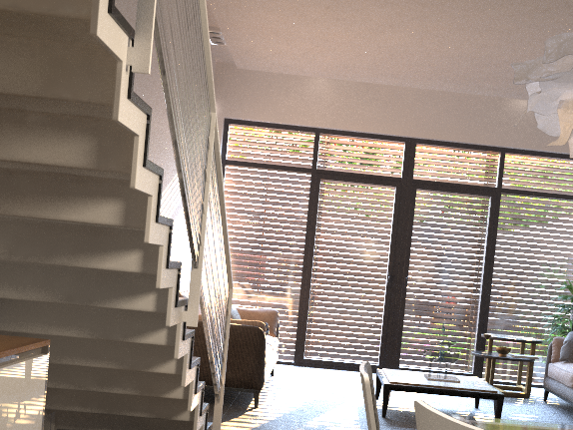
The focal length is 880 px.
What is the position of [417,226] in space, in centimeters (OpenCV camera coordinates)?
(162, 14, 1086)

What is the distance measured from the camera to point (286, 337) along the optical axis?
10.9 m

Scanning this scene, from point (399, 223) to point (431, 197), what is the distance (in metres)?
0.53

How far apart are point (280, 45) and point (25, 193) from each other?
6.18 meters

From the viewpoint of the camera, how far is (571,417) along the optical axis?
27.2 ft

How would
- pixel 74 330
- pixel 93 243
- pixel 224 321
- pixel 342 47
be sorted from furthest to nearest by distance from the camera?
pixel 342 47, pixel 224 321, pixel 74 330, pixel 93 243

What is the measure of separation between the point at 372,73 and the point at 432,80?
672mm

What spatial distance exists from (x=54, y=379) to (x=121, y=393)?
0.36 meters

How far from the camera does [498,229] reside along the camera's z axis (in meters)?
10.8

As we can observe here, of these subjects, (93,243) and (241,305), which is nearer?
(93,243)

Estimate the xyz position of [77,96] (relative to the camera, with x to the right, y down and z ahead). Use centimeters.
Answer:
(-61, -34, 273)

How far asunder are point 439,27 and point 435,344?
436cm

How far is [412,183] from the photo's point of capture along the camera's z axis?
1084 centimetres

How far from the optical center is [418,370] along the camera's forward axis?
35.0ft

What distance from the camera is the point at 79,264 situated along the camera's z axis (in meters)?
3.59

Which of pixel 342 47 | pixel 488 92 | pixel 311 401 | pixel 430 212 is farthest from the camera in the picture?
pixel 430 212

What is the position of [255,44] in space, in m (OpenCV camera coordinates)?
(-0.31, -1.72, 9.31)

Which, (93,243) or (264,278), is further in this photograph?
(264,278)

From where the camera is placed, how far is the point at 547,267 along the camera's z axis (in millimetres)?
10762

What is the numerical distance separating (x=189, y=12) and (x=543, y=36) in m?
5.15

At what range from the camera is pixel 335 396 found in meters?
8.40

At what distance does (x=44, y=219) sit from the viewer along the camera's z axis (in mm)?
3411

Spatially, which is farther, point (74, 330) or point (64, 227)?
point (74, 330)
